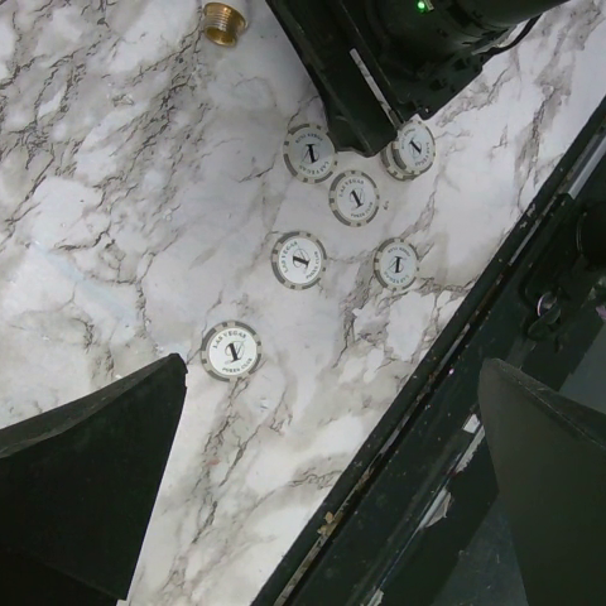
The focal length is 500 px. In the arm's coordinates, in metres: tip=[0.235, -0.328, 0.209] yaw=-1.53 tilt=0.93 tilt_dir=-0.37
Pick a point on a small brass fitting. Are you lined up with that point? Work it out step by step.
Small brass fitting: at (224, 22)
Going straight down, the gripper lands at: (202, 326)
Offset right in the image ≈ 0.008 m
Offset up in the image ≈ 0.180 m
Image right, in the arm's axes = (cos(yaw), sin(yaw)) = (cos(-1.53), sin(-1.53)) = (0.041, -0.999)
Image up, in the arm's axes = (-sin(yaw), cos(yaw)) = (0.999, 0.041)
Move = offset right × image right + offset up × image up = 0.008 × (0.041, -0.999) + 0.180 × (0.999, 0.041) = (0.180, -0.001) m
Goal = tip + move = (0.235, -0.328) + (0.180, -0.001) = (0.415, -0.329) m
Length of the move = √(0.180² + (-0.001)²) = 0.180 m
Lined up (within 0.02 m)? 0.180 ≥ 0.02, so no
